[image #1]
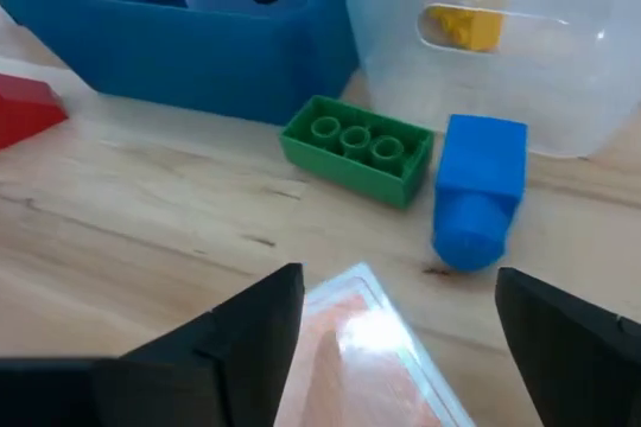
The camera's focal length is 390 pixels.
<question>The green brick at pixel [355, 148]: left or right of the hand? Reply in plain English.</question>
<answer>To center on the green brick at pixel [355, 148], the arm must translate left.</answer>
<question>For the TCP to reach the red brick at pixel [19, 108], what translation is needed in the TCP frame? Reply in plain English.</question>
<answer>For the jaws to reach the red brick at pixel [19, 108], they need to travel 8.1 inches to the left, 1.4 inches up and 5.1 inches forward.</answer>
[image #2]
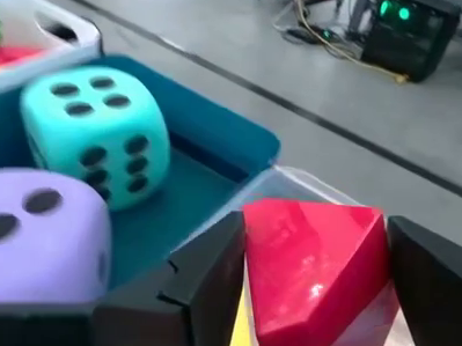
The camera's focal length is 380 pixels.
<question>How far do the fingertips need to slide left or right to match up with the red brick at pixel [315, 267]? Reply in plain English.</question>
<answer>The side offset from the fingertips to the red brick at pixel [315, 267] works out to 0.1 inches to the left.</answer>
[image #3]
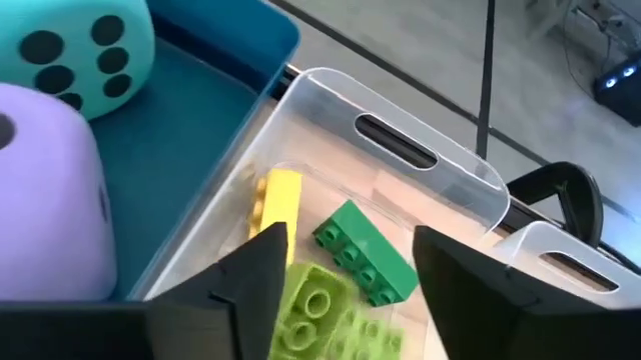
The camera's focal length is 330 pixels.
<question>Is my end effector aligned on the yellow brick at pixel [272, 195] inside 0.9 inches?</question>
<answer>No.</answer>
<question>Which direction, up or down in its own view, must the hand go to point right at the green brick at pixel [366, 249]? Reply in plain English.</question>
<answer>Pointing the TCP at the green brick at pixel [366, 249] means moving it in the image down.</answer>
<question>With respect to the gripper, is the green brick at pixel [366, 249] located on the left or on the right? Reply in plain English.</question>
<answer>Compared with the jaws, the green brick at pixel [366, 249] is off to the right.</answer>
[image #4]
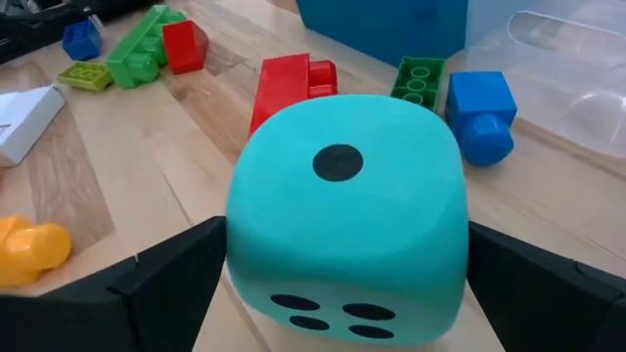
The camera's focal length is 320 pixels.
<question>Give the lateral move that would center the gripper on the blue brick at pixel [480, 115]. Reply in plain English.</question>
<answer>Lining my fingers up with the blue brick at pixel [480, 115] takes a sideways move of 3.4 inches to the right.</answer>
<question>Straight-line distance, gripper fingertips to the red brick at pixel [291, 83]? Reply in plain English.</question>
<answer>Measured from the fingertips, the red brick at pixel [291, 83] is 6.0 inches away.</answer>
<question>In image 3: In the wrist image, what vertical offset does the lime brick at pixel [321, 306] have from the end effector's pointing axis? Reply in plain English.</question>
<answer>In the end effector frame, the vertical misalignment between the approach axis and the lime brick at pixel [321, 306] is 2.3 inches down.</answer>
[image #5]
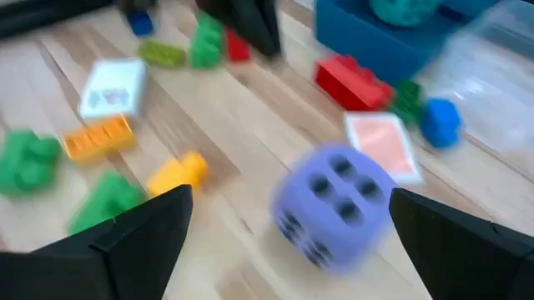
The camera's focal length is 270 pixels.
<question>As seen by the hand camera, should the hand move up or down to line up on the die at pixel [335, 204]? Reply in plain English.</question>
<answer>The gripper, to aim squarely at the die at pixel [335, 204], must move in the image down.</answer>
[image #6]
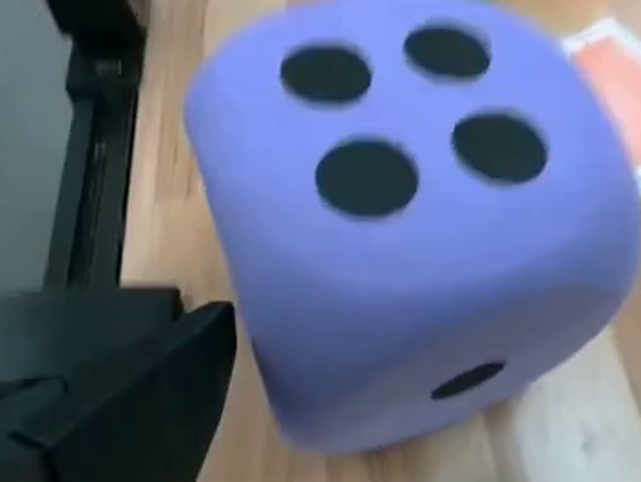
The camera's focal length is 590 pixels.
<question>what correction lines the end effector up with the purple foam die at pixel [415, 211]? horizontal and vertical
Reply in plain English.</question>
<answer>Aiming the tool tip at the purple foam die at pixel [415, 211] without moving forward requires 0.3 inches to the left and 1.1 inches up.</answer>
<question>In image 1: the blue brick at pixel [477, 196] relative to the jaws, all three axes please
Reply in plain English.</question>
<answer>In the end effector's own frame, reaching the blue brick at pixel [477, 196] takes a move of 1.2 inches to the right, 0.5 inches up and 1.5 inches forward.</answer>
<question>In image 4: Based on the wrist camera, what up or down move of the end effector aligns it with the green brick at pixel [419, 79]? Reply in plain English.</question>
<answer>To bring the jaws onto the green brick at pixel [419, 79] vertically in the wrist view, the gripper should travel 1.6 inches up.</answer>
